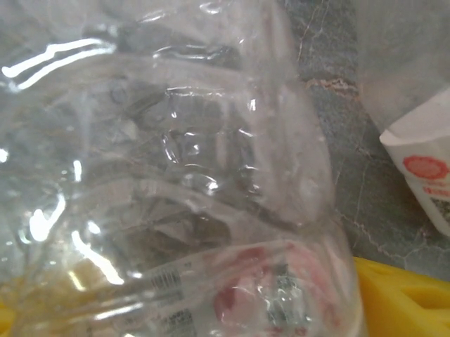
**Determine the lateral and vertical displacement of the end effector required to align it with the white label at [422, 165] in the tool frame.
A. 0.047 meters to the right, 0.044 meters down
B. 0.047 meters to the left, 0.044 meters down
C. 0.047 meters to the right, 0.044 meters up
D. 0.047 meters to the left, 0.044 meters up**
C

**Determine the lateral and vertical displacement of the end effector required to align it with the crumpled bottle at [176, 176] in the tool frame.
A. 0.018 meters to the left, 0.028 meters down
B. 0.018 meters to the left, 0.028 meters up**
B

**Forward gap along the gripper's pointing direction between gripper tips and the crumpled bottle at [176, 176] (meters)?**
0.015 meters

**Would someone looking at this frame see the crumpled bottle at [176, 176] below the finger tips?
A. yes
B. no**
B

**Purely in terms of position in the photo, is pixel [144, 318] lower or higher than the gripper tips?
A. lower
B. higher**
A

